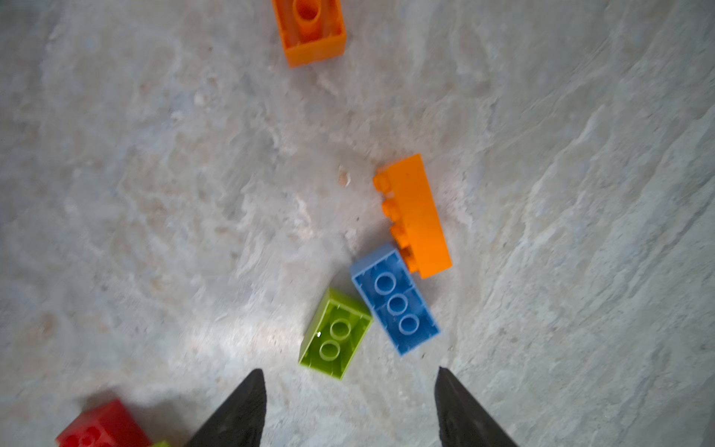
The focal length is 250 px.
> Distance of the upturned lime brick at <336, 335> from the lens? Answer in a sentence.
From where the picture was taken, the upturned lime brick at <336, 335> is about 165 mm away.
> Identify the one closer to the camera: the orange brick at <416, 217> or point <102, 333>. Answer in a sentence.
Comparing the orange brick at <416, 217> with point <102, 333>, the nearer to the camera is the orange brick at <416, 217>.
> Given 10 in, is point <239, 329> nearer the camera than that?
Yes.
